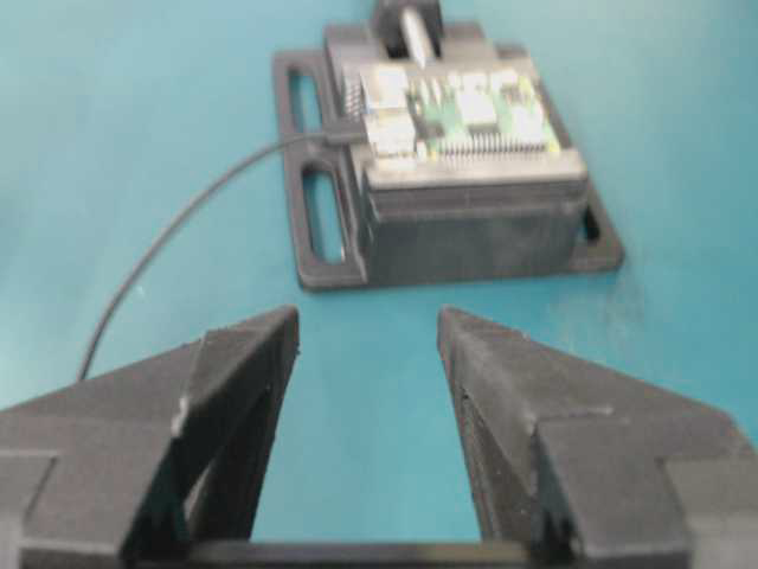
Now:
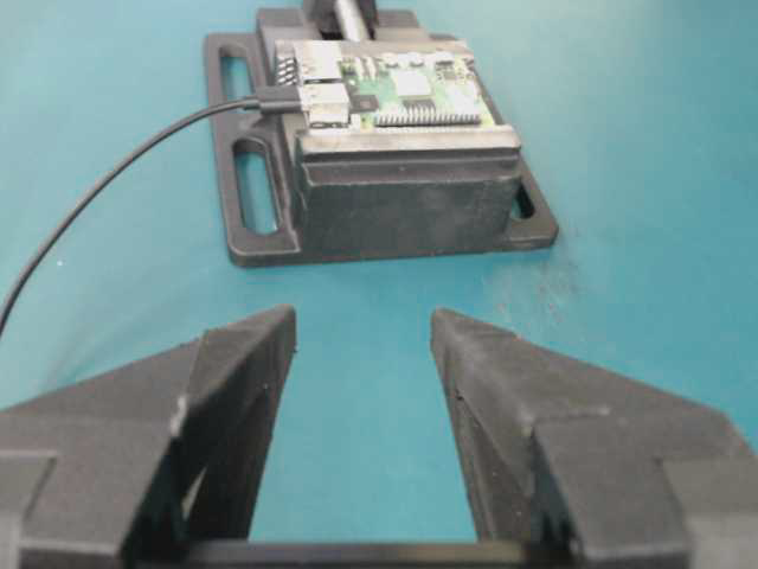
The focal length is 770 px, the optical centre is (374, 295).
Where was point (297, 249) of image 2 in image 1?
[364, 275]
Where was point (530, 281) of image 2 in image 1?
[595, 306]
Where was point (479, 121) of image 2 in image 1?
[544, 146]
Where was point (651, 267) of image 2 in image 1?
[722, 291]
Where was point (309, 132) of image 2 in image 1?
[376, 162]
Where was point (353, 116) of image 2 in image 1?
[419, 145]
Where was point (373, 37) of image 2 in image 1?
[439, 54]
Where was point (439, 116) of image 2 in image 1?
[505, 142]
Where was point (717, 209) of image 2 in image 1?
out of view
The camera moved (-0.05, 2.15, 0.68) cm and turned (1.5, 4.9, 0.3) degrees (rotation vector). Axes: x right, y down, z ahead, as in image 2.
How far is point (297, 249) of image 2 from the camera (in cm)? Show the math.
In image 1: (364, 275)
Lens distortion: small
Corrected for the turn = (364, 275) rotated by (-1.5, -4.9, -0.3) degrees = (298, 295)
Parallax in y = 295 − 249 = 46 px
Pixels from centre = 295 − 295 = 0 px
Depth = (focal length × move down − pixels from centre × move ahead) / parallax = (770 × 2.15 − 0 × 0.68) / 46 = (1655.5 − 0) / 46 = 1655.5 / 46 = 36.0 cm
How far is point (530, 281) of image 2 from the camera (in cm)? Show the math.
In image 1: (595, 306)
Lens distortion: small
Corrected for the turn = (595, 306) rotated by (-1.5, -4.9, -0.3) degrees = (525, 325)
Parallax in y = 325 − 281 = 44 px
Pixels from centre = 325 − 295 = 30 px
Depth = (focal length × move down − pixels from centre × move ahead) / parallax = (770 × 2.15 − 30 × 0.68) / 44 = (1655.5 − 20.4) / 44 = 1635.1 / 44 = 37.2 cm
